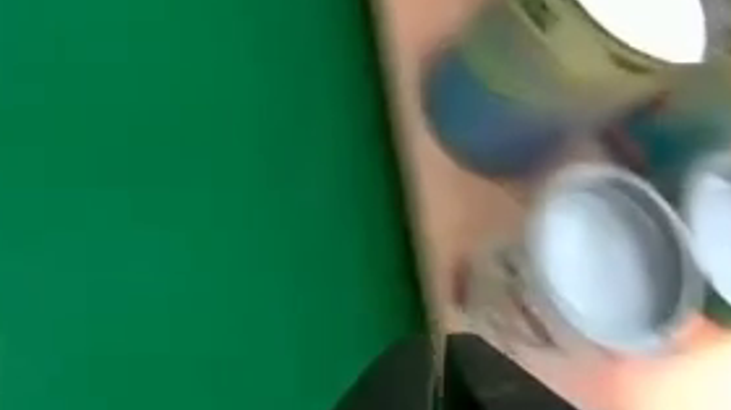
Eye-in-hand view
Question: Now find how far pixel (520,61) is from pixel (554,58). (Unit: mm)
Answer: 14 millimeters

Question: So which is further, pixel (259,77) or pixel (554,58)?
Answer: pixel (259,77)

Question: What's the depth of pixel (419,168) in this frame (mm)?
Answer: 327 millimeters

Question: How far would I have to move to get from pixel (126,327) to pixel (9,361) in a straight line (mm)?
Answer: 41 millimeters

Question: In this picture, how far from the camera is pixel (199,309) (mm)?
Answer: 320 millimeters

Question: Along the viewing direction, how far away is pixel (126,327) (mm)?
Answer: 308 millimeters

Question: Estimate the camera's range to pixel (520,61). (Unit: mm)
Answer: 284 millimeters

